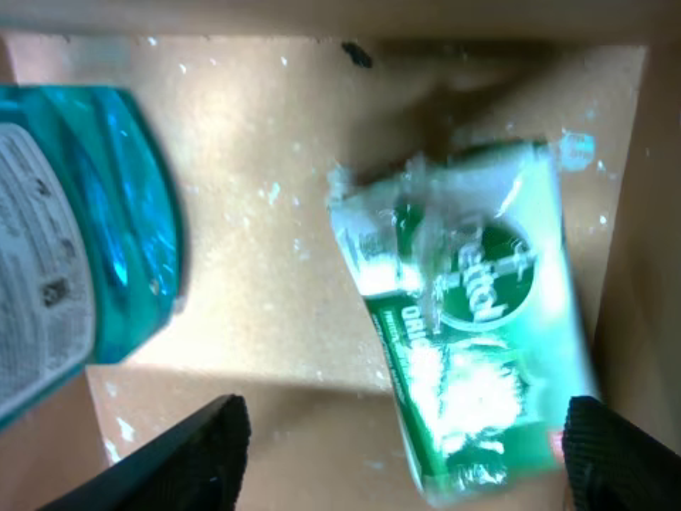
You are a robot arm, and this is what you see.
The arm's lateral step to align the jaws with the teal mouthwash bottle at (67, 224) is 8 centimetres left.
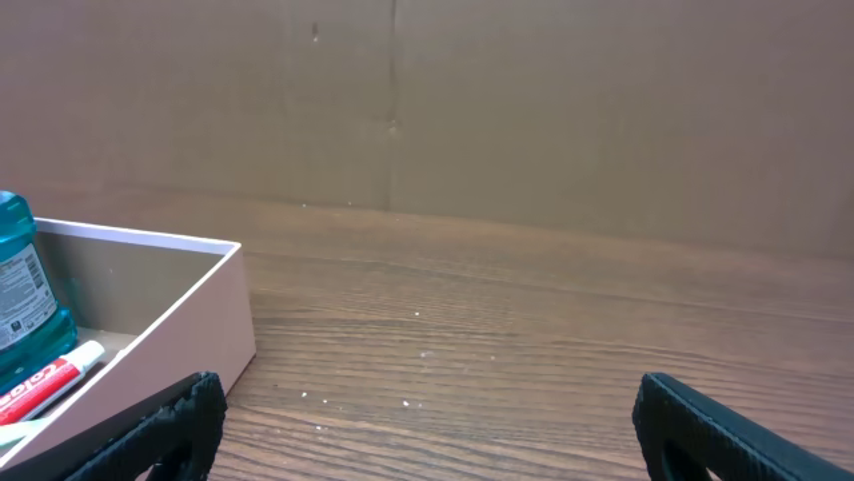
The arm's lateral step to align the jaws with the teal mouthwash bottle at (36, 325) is 28 centimetres left.
